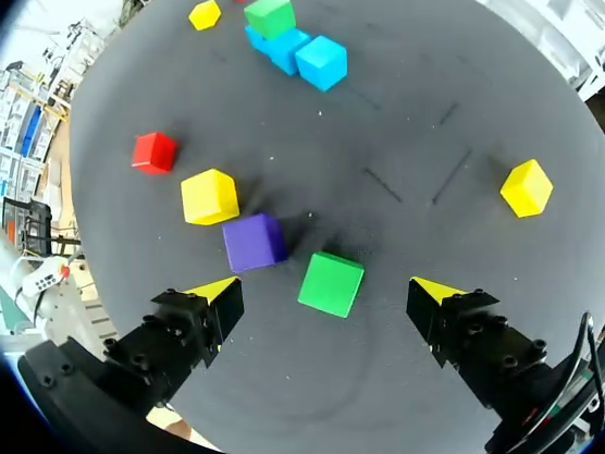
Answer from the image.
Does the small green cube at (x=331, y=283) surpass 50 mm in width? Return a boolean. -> false
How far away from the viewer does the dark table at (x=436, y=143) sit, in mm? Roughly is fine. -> 159 mm
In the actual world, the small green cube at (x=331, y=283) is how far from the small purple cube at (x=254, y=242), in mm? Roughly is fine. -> 50 mm
